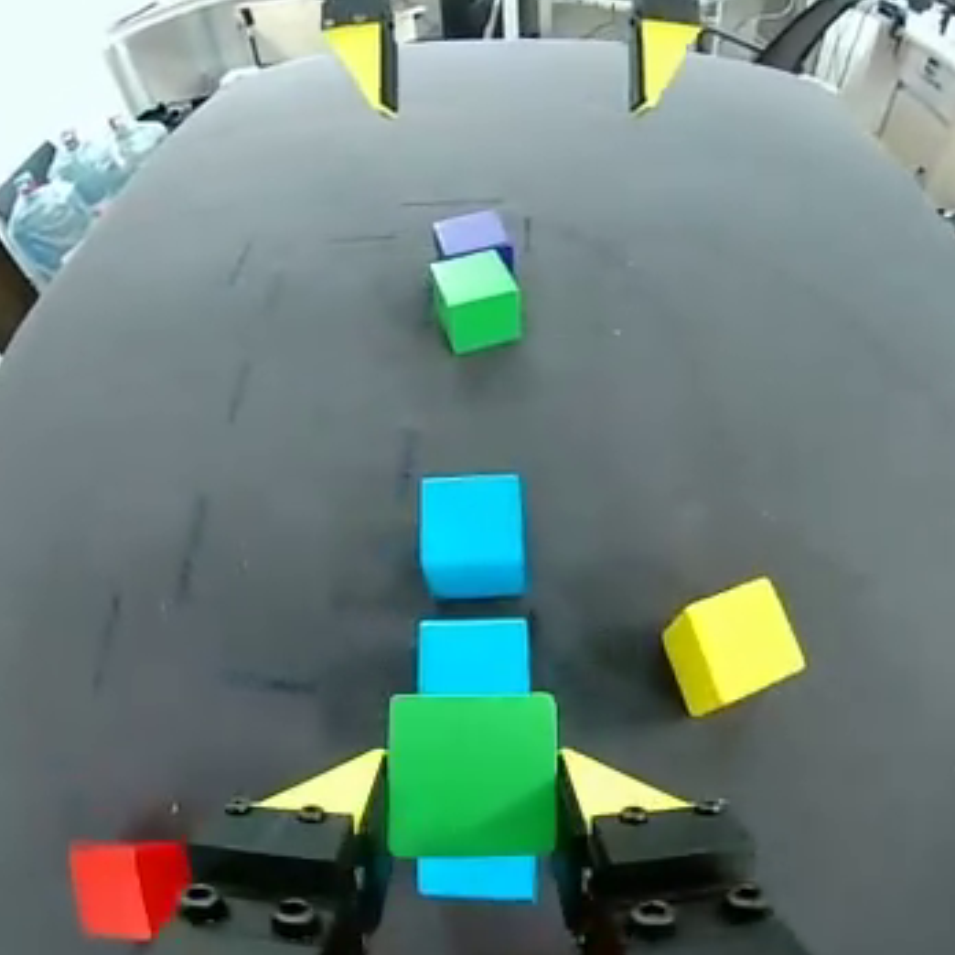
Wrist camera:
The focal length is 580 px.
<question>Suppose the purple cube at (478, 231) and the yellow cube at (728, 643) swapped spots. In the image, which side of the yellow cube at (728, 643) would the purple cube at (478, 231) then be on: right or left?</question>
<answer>right</answer>
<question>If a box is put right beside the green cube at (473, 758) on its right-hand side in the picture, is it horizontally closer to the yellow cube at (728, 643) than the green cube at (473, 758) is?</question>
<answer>yes</answer>
